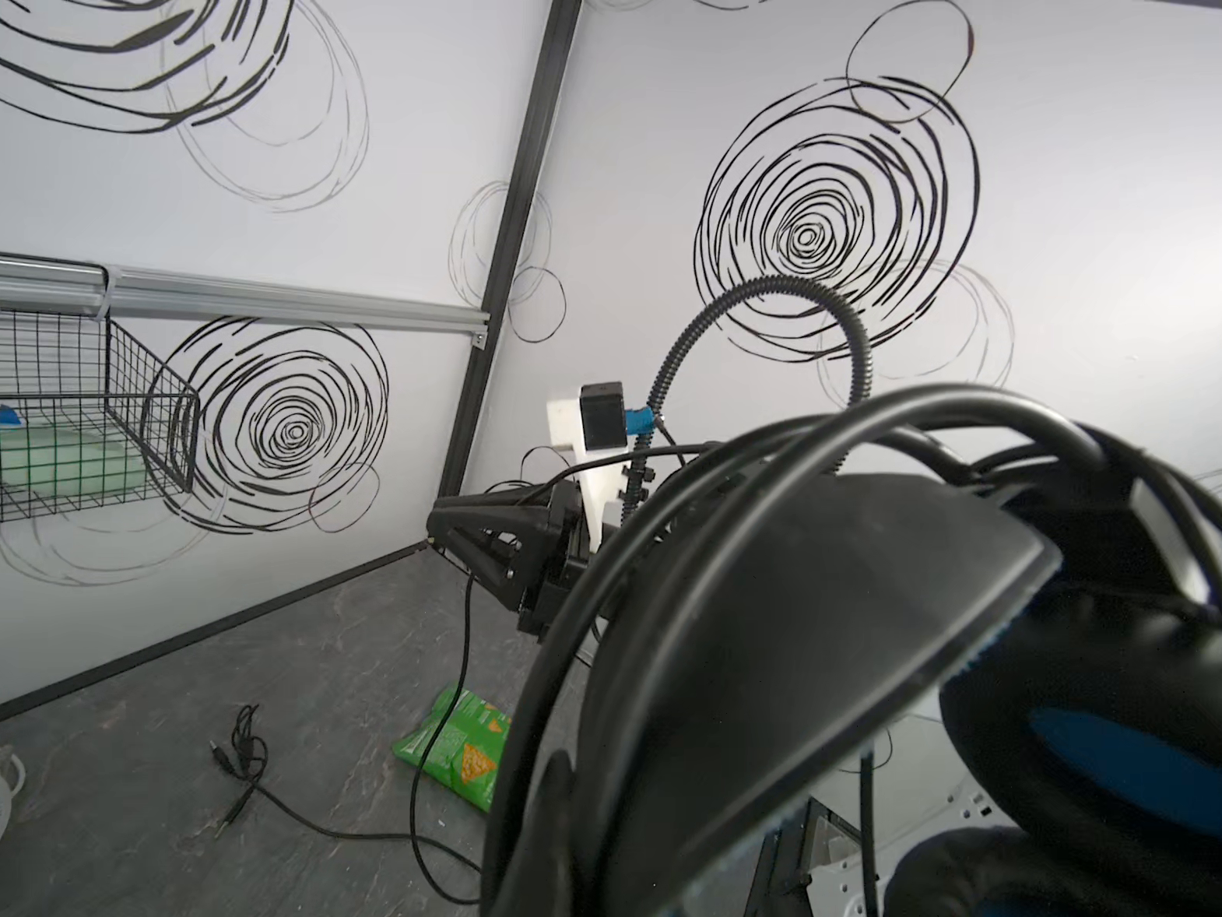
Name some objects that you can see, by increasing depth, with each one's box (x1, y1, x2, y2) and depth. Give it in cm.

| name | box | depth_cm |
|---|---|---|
| black cable | [209, 704, 480, 872] | 56.9 |
| green snack bag | [392, 684, 510, 812] | 60.8 |

